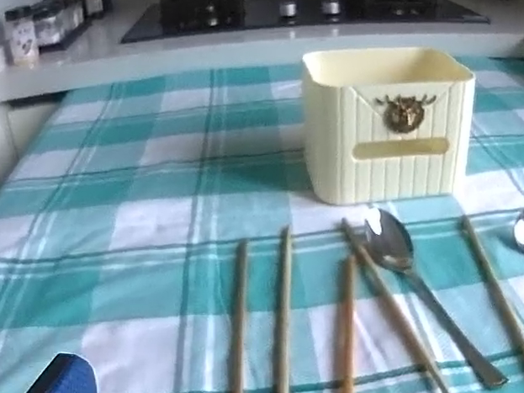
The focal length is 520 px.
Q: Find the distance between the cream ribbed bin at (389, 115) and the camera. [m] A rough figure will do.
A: 0.47 metres
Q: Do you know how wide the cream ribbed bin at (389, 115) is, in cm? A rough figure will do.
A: 17 centimetres
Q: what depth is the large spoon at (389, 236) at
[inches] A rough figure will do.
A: 18 inches
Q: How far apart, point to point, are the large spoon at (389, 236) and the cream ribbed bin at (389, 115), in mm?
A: 114 millimetres
